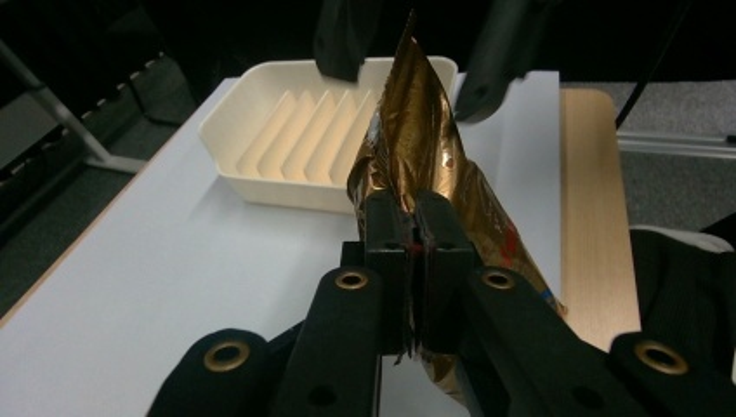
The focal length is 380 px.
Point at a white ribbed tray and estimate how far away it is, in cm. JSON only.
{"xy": [282, 132], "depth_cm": 38.1}
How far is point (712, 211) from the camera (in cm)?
99.5
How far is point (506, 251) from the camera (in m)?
0.122
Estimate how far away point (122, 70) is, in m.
1.984
